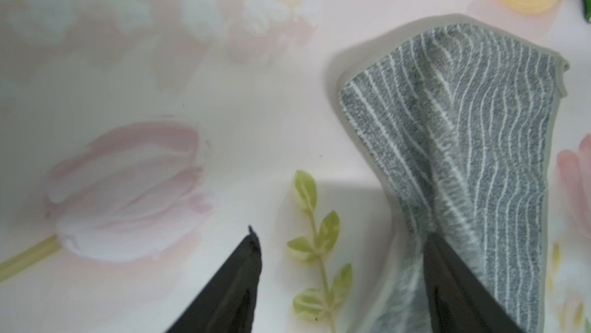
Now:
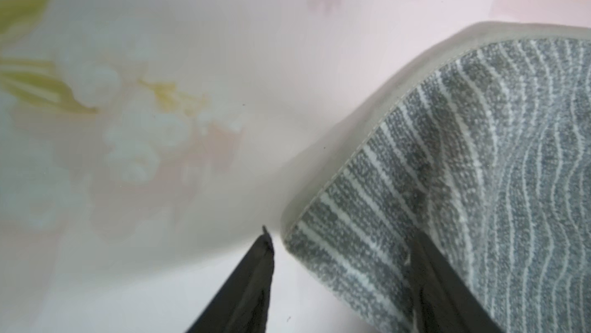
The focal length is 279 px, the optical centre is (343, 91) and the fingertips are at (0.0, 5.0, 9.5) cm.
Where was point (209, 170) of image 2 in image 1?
[293, 42]
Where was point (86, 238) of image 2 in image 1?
[220, 56]
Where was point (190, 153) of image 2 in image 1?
[286, 29]
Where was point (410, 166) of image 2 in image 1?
[409, 80]
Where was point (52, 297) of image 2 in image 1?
[192, 83]
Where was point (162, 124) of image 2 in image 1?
[275, 7]
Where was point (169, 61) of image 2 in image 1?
out of view
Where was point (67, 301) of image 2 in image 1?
[200, 88]
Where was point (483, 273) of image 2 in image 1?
[450, 170]
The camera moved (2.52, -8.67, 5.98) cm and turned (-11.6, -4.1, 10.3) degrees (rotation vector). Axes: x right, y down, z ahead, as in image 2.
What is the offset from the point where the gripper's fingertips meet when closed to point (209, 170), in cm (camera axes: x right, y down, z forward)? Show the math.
Match in image 1: (293, 42)
Lens distortion: small
Without the rotation = (293, 42) rotated by (11.6, 4.1, -10.3) degrees = (298, -9)
Disparity in y = -9 - 170 = -179 px
Pixels from centre = -9 - 91 = -100 px
Depth = (focal length * move down - pixels from centre * move ahead) / disparity = (279 * (-8.67) - (-100) * 5.98) / (-179) = (-2418.93 - (-598)) / (-179) = -1820.93 / (-179) = 10.2 cm
Right of the camera ~ -4.9 cm
Down from the camera ~ 2.7 cm
From the fingertips = (right, down, depth) - fingertips = (-4.9, 2.7, 10.2) - (0.0, 5.0, 9.5) = (-4.9, -2.3, 0.7) cm
Would the fingertips close on that exact spot? no
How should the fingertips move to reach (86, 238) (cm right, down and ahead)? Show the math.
Match in image 1: (220, 56)
Lens distortion: small
Without the rotation = (220, 56) rotated by (11.6, 4.1, -10.3) degrees = (230, 20)
Disparity in y = 20 - 238 = -218 px
Pixels from centre = 20 - 91 = -71 px
Depth = (focal length * move down - pixels from centre * move ahead) / disparity = (279 * (-8.67) - (-71) * 5.98) / (-218) = (-2418.93 - (-424.58)) / (-218) = -1994.35 / (-218) = 9.1 cm
Right of the camera ~ -8.4 cm
Down from the camera ~ 4.5 cm
From the fingertips = (right, down, depth) - fingertips = (-8.4, 4.5, 9.1) - (0.0, 5.0, 9.5) = (-8.4, -0.5, -0.4) cm
Would the fingertips close on that exact spot? no
